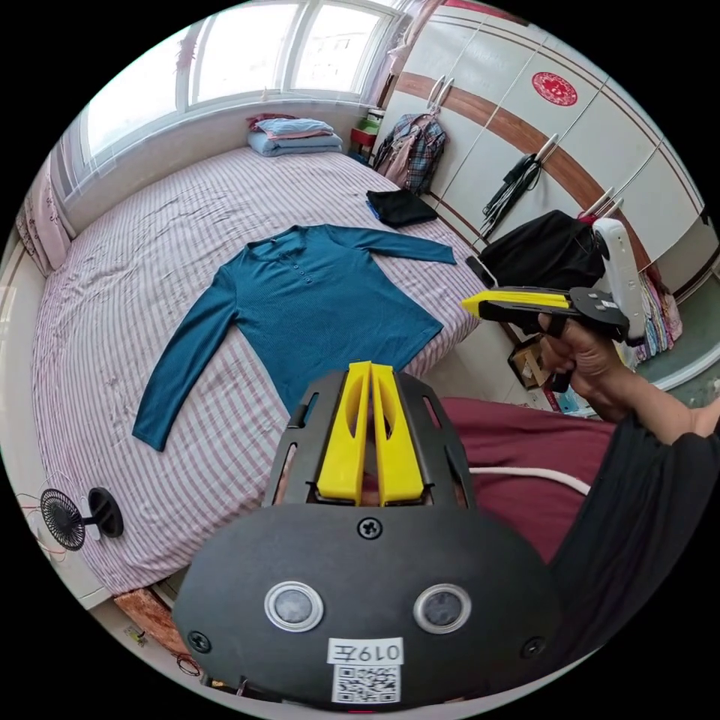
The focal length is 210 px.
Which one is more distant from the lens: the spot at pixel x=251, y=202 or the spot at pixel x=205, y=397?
the spot at pixel x=251, y=202
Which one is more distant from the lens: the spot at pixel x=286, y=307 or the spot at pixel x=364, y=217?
the spot at pixel x=364, y=217
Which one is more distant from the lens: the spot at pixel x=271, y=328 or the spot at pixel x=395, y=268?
the spot at pixel x=395, y=268
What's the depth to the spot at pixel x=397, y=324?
about 0.663 meters
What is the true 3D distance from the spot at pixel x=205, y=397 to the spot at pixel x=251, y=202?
about 0.864 meters
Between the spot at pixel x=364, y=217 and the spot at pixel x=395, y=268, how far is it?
about 0.337 meters
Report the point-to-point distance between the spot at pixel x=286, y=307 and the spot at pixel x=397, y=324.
about 0.350 meters
